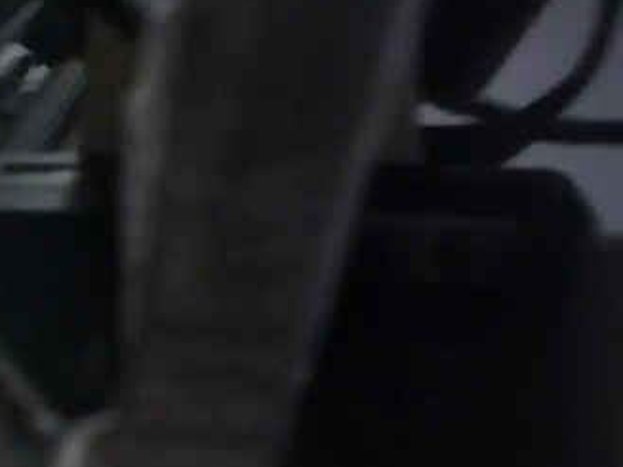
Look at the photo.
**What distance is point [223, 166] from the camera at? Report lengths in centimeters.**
4.4 centimeters, roughly.

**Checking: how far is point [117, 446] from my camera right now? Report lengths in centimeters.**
Estimated at 5.4 centimeters.

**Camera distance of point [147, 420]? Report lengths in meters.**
Point [147, 420] sits about 0.053 meters away.

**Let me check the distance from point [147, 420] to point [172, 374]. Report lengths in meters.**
It comes to 0.004 meters.

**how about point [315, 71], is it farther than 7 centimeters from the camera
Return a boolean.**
False

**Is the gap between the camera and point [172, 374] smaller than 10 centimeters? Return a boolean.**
True

